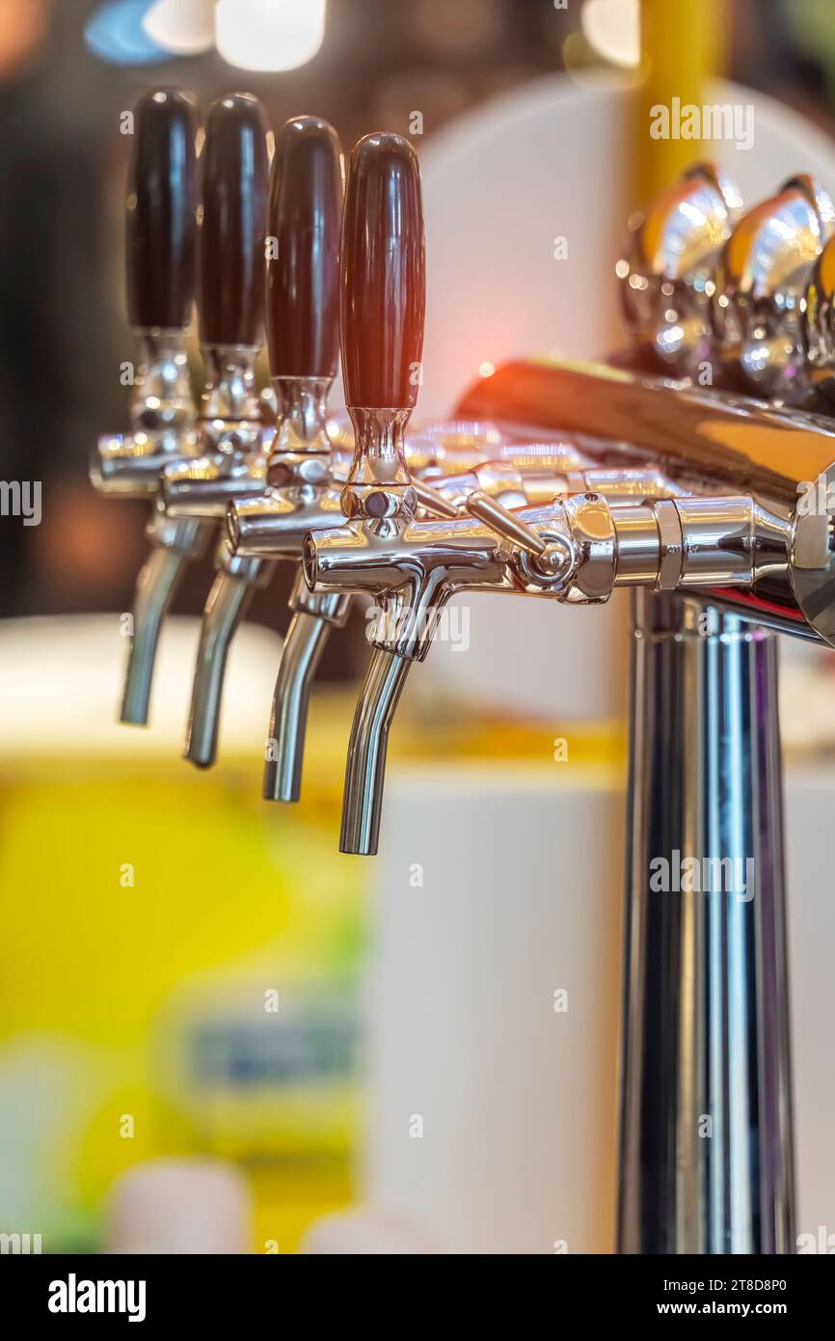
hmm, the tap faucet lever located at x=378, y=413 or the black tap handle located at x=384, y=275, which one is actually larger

the tap faucet lever

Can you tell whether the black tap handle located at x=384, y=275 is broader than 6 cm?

no

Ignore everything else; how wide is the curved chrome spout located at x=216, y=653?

1.1 cm

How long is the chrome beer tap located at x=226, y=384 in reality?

25.1 cm

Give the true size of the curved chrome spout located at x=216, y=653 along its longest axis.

7.7 cm

